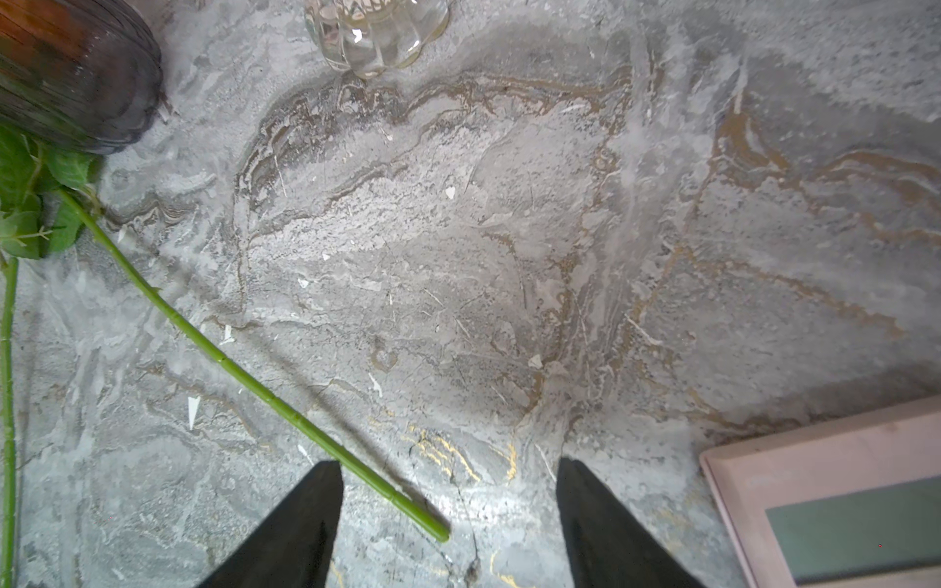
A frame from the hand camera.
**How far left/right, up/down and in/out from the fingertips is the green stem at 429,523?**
left 1.1 centimetres, down 7.0 centimetres, forward 2.8 centimetres

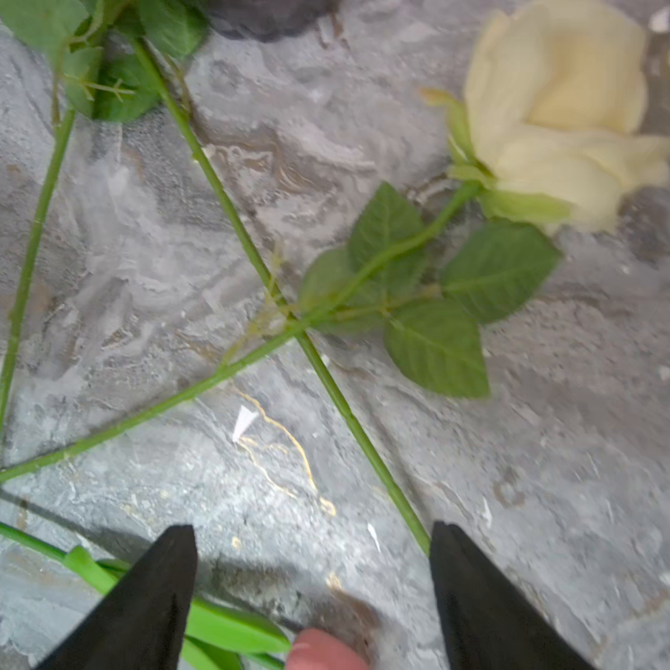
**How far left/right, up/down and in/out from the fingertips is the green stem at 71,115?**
left 13.4 centimetres, up 9.5 centimetres, forward 16.6 centimetres

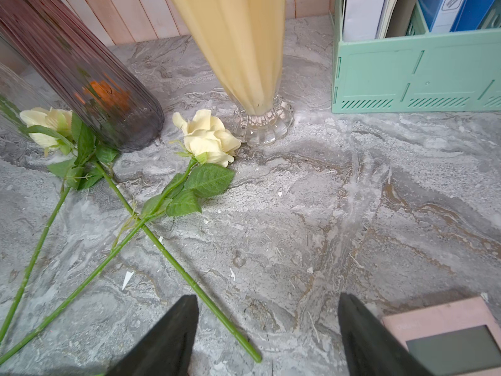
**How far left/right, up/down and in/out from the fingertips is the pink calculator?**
right 13.7 centimetres, down 7.7 centimetres, forward 3.2 centimetres

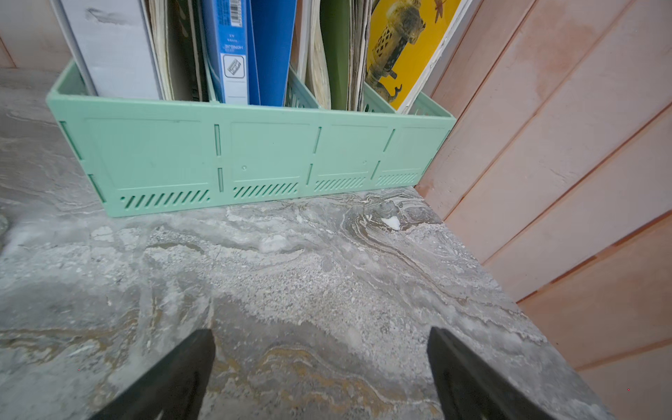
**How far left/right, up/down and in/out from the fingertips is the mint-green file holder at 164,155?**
left 11.4 centimetres, up 4.4 centimetres, forward 10.2 centimetres

